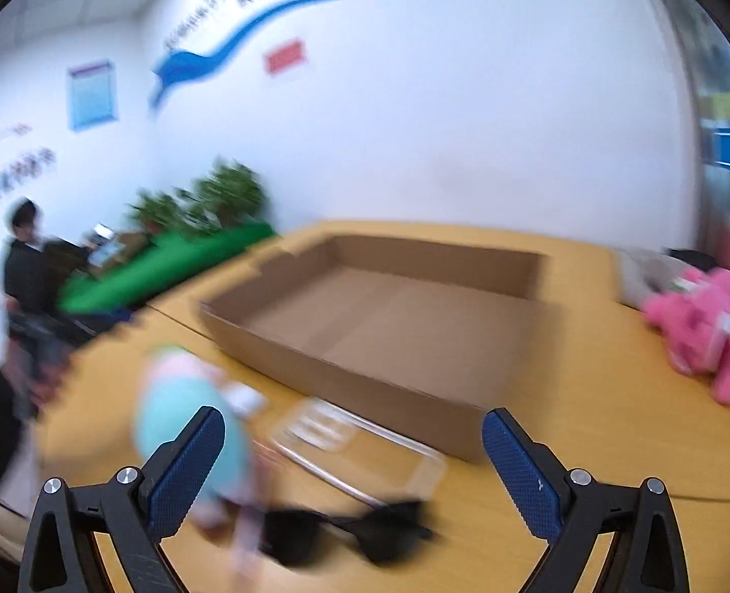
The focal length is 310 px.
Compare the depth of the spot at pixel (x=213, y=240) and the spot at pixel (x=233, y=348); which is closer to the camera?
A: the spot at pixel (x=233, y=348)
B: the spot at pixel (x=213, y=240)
A: the spot at pixel (x=233, y=348)

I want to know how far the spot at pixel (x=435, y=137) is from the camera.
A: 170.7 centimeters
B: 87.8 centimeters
B: 87.8 centimeters

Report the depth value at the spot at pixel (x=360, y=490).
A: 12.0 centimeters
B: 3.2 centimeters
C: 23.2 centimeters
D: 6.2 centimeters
C: 23.2 centimeters

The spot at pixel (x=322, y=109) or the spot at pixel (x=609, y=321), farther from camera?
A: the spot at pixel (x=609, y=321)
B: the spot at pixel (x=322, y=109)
B: the spot at pixel (x=322, y=109)

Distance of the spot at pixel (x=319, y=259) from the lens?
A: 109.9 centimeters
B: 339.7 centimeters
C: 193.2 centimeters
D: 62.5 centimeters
D: 62.5 centimeters

